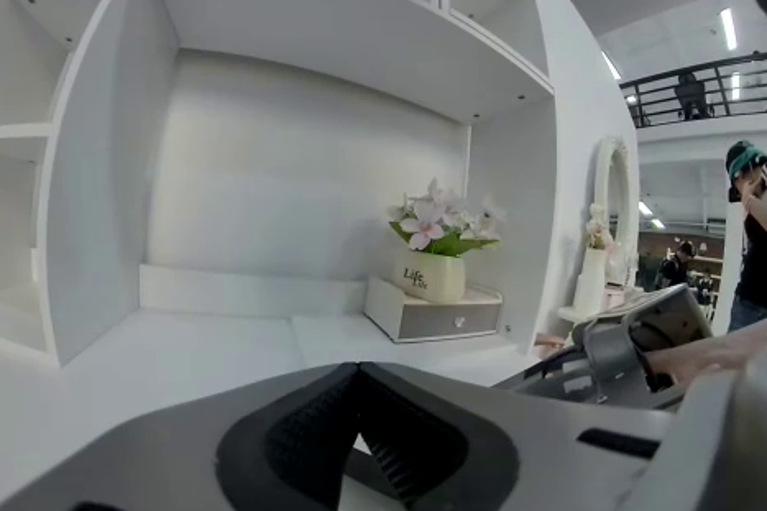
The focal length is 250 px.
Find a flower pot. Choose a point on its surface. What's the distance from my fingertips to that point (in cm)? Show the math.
Where the fingertips would meet: pixel (371, 356), depth ≈ 11.0 cm
Flower pot: pixel (432, 278), depth ≈ 37.9 cm
Ahead = object depth - fingertip depth = 37.9 - 11.0 = 26.9 cm
Right of the fingertips ≈ 11.6 cm
Down from the fingertips ≈ 0.4 cm
Total distance = sqrt(ahead^2 + right^2 + down^2) = sqrt(26.9^2 + 11.6^2 + 0.4^2) = 29.3 cm
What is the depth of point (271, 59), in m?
0.405
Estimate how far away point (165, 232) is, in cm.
39.5
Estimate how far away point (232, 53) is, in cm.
38.0
